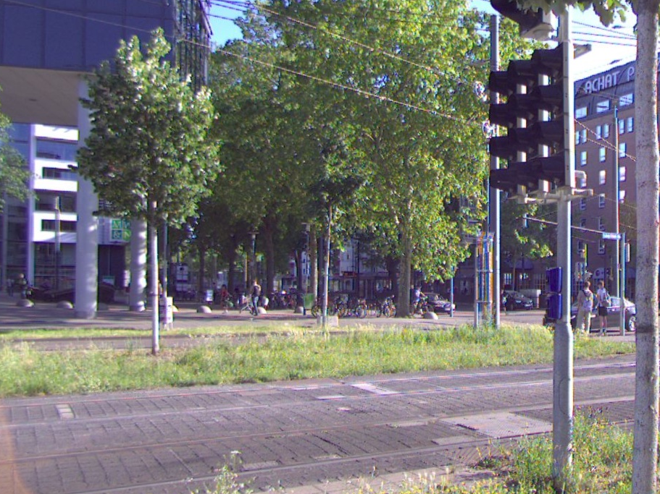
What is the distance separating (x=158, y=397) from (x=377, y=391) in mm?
3046

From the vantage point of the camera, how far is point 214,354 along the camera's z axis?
565 inches

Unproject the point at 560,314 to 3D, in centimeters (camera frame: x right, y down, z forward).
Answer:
(186, 52, 557)

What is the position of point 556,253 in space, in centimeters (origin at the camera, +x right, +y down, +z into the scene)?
(185, 4, 563)

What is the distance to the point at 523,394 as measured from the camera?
1018cm

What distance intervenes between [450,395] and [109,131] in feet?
28.4

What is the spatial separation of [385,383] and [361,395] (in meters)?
1.15

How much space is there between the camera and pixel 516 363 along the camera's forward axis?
14.1m

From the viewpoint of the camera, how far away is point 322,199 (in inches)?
1124

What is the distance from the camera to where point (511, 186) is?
571 cm

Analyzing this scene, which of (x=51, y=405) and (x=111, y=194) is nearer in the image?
(x=51, y=405)

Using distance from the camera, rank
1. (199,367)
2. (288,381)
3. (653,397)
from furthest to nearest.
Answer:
1. (199,367)
2. (288,381)
3. (653,397)

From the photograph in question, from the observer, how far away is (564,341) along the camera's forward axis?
5560 millimetres

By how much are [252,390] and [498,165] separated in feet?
20.7

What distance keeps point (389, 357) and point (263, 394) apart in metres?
4.49

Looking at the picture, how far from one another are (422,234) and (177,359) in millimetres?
22865

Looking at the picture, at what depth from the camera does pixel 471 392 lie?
10.2 meters

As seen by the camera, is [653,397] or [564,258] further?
[653,397]

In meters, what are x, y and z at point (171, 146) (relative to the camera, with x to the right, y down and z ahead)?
(-3.19, -2.01, 15.90)

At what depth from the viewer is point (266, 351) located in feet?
48.1

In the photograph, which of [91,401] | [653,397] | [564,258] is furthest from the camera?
[91,401]

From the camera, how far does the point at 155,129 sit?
15936 millimetres

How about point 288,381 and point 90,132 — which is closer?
point 288,381
